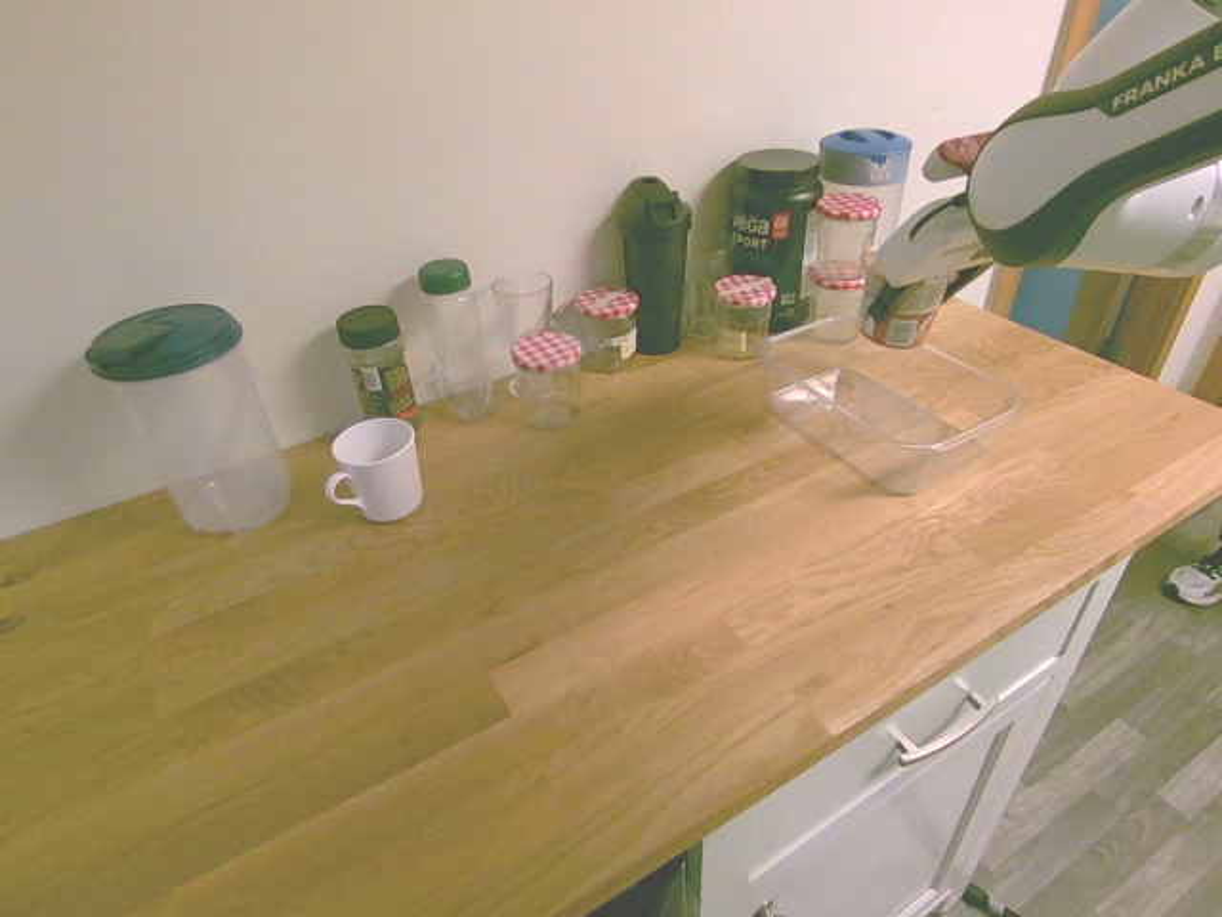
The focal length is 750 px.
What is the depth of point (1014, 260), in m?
0.477
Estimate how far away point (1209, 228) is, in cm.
45.9
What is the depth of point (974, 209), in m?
0.485
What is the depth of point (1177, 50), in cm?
37.8
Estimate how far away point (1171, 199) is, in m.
0.446
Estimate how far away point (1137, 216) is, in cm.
44.7
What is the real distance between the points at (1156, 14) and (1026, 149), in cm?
12.8
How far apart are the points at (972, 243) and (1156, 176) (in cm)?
23.4
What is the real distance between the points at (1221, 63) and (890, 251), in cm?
28.0
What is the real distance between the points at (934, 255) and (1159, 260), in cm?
16.4
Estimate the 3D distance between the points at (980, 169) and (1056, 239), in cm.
6.9
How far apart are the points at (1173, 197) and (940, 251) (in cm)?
17.7
